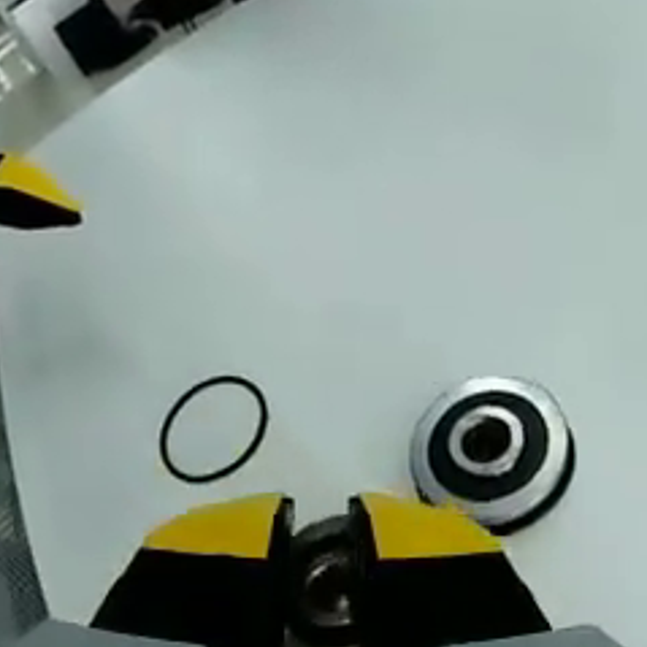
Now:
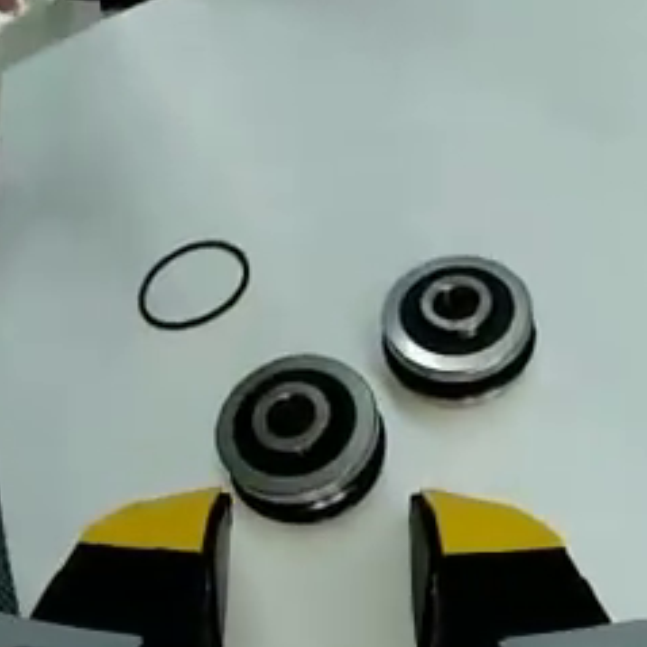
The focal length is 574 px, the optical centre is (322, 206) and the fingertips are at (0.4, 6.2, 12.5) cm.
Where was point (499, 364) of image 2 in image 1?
[542, 495]
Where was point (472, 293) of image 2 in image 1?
[501, 427]
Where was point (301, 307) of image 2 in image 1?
[326, 443]
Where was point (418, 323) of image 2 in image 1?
[449, 469]
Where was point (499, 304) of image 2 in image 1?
[532, 433]
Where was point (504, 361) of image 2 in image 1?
[545, 494]
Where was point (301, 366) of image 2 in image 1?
[334, 531]
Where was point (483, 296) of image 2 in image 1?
[513, 428]
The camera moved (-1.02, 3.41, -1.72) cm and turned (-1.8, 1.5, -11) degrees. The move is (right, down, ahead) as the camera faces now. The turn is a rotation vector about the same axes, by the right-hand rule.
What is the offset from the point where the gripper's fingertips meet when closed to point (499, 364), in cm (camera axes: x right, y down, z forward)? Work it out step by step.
In image 1: (542, 495)
Lens distortion: too large to triangulate
Estimated depth ≈ 13.7 cm
Right of the camera ≈ 4.5 cm
Down from the camera ≈ 4.0 cm
Offset = (right, down, depth) - fingertips = (4.5, 4.0, 13.7) - (0.4, 6.2, 12.5) = (4.1, -2.2, 1.2) cm
Is that point where the fingertips would close? no
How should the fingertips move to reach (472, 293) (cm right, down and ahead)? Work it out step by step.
In image 1: (501, 427)
Lens distortion: too large to triangulate
Estimated depth ≈ 15.3 cm
Right of the camera = (x - centre x) · depth / focal length = (472 - 322) · 15.3 / 574 = 4.0 cm
Down from the camera = (y - centre y) · depth / focal length = (293 - 206) · 15.3 / 574 = 2.3 cm
Offset = (right, down, depth) - fingertips = (4.0, 2.3, 15.3) - (0.4, 6.2, 12.5) = (3.6, -3.9, 2.8) cm
Is that point where the fingertips would close? no
